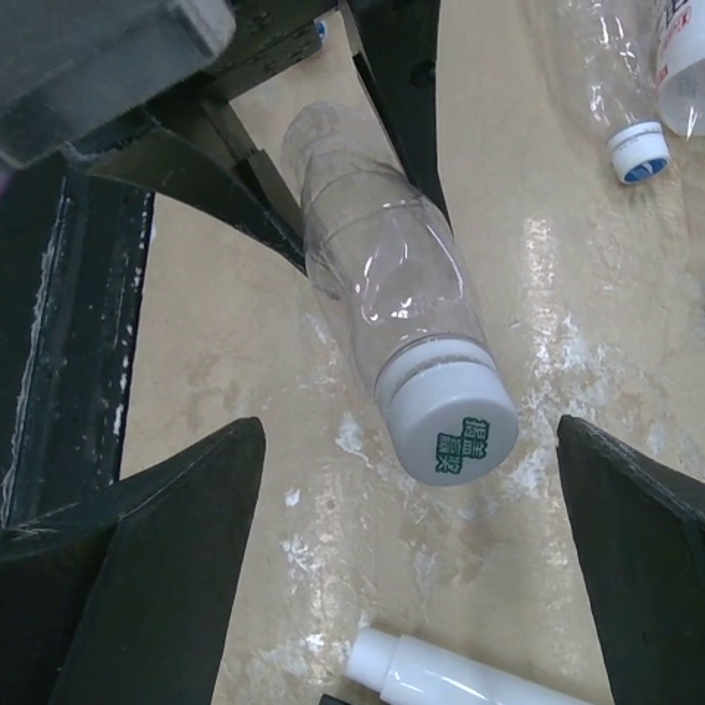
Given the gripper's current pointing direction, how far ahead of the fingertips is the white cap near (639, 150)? 21.8 centimeters
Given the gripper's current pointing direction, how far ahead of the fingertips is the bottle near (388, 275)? 3.4 centimeters
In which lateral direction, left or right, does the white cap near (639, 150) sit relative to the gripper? right
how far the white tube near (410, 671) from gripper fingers 17.7 centimeters
